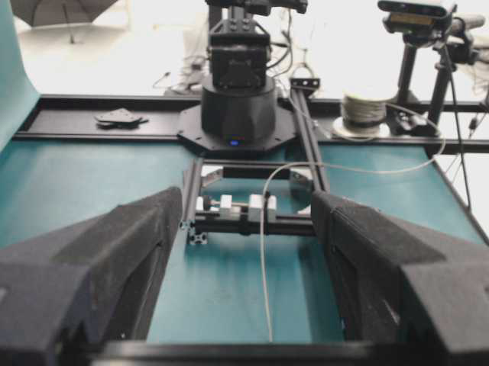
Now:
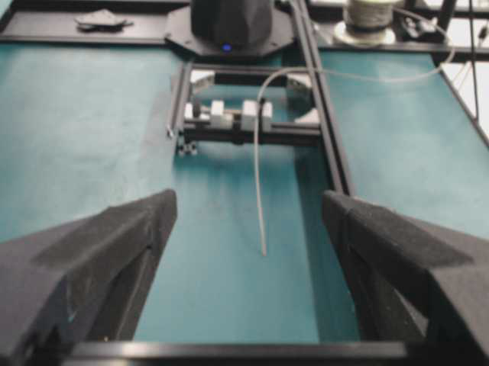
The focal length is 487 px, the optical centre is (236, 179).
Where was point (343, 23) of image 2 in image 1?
[341, 119]
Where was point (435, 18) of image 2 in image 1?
[426, 112]
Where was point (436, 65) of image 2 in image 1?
[429, 157]
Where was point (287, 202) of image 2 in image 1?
[292, 290]
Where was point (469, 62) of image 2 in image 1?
[459, 154]
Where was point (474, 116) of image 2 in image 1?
[467, 205]
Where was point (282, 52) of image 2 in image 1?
[285, 148]
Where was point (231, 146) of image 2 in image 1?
[239, 237]
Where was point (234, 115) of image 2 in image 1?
[242, 208]
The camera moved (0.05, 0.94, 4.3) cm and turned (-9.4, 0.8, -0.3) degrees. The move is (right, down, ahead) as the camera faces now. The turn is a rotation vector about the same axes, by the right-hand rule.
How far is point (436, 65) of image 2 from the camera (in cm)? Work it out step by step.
In image 1: (429, 157)
Lens distortion: small
With the camera's turn undone = (429, 157) rotated by (9.4, -0.8, 0.3) degrees = (425, 77)
Shift in y = 77 − 65 = 12 px
Pixels from centre = 77 − 179 = -102 px
Depth = (focal length × move down − pixels from centre × move ahead) ÷ shift = (487 × 0.94 − (-102) × 4.3) ÷ 12 = (457.78 − (-438.6)) ÷ 12 = 896.38 ÷ 12 = 74.7 cm
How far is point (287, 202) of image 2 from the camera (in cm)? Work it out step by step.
In image 1: (292, 290)
Lens distortion: small
With the camera's turn undone = (292, 290) rotated by (9.4, -0.8, 0.3) degrees = (284, 208)
Shift in y = 208 − 202 = 6 px, too small to triangulate
Depth by eye ≈ 49.3 cm
